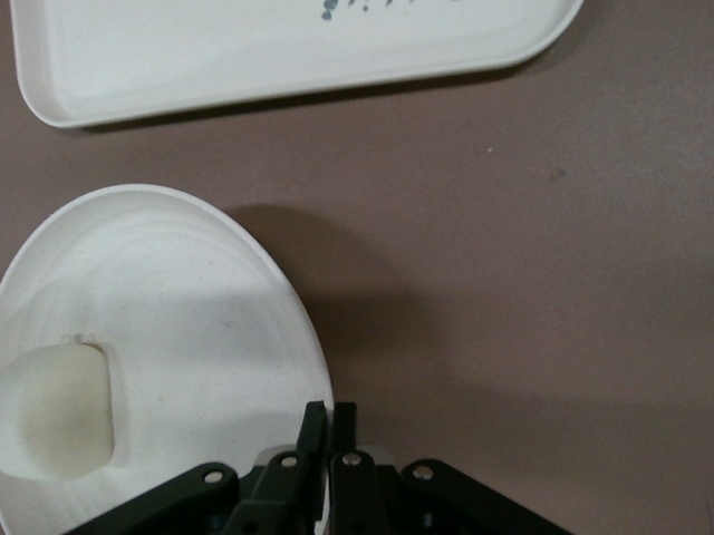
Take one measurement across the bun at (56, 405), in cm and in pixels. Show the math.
Physical size ≈ 5.9 cm
Endpoints: (56, 344), (56, 479)
Size in pixels = 479 - 344 = 135 px
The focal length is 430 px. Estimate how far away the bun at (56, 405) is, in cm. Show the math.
Distance = focal length · physical size / size in pixels = 430 · 5.9 / 135 = 18.8 cm
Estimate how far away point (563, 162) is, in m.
0.182
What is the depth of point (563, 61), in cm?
17.8
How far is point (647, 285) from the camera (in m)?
0.177
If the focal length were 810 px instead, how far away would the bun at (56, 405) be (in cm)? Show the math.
Distance = focal length · physical size / size in pixels = 810 · 5.9 / 135 = 35.4 cm
